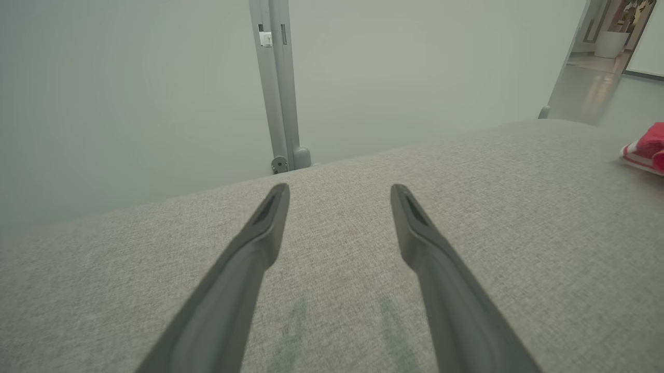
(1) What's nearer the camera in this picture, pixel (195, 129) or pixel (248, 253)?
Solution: pixel (248, 253)
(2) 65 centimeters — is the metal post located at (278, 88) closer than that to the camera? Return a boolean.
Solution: true
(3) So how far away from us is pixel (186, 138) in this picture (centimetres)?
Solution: roughly 48.5 centimeters
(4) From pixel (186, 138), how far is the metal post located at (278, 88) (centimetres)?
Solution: roughly 20.5 centimeters
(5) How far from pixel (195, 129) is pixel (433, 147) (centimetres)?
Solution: roughly 42.8 centimeters
